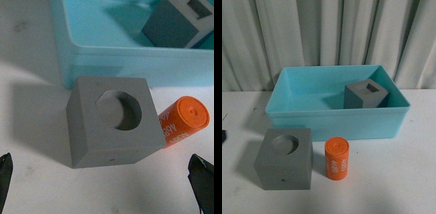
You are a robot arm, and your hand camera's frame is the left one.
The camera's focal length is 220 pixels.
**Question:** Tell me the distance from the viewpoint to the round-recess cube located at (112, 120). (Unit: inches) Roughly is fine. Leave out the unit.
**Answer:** 9

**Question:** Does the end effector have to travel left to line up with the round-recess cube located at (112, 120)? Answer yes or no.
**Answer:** No.

